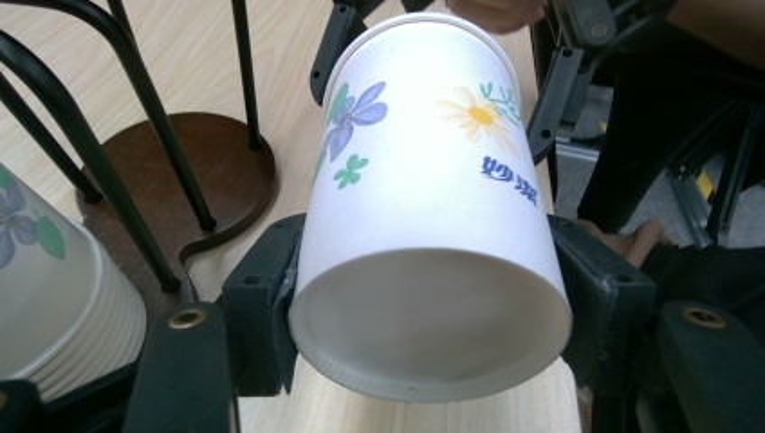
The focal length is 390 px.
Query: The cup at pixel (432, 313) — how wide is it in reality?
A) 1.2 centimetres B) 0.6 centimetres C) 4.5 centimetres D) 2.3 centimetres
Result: C
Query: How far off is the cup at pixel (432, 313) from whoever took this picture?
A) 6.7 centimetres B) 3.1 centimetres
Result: A
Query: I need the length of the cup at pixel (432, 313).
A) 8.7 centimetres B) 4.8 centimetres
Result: A
